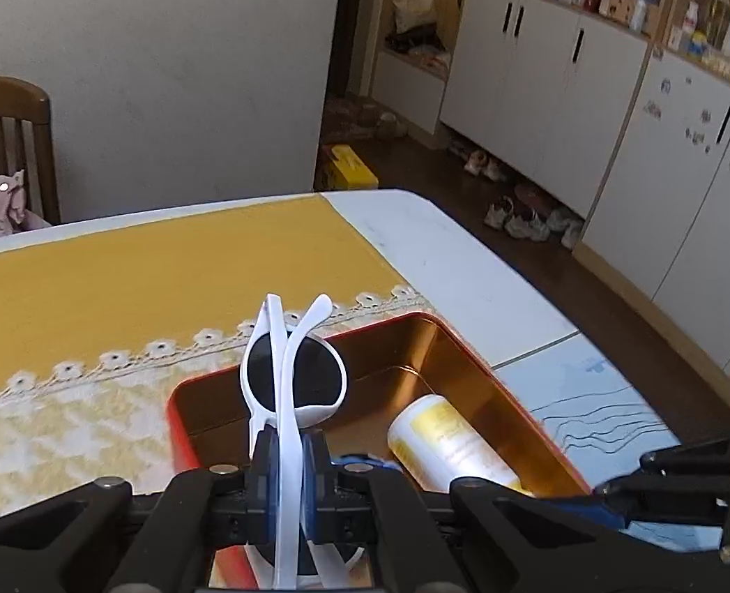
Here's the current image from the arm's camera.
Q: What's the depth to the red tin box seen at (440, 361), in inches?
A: 13.7
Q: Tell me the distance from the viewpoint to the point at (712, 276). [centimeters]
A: 158.3
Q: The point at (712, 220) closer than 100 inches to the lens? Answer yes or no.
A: Yes
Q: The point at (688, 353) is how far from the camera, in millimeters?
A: 1718
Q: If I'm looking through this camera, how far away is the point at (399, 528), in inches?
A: 3.1
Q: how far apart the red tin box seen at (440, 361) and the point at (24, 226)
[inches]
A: 29.4
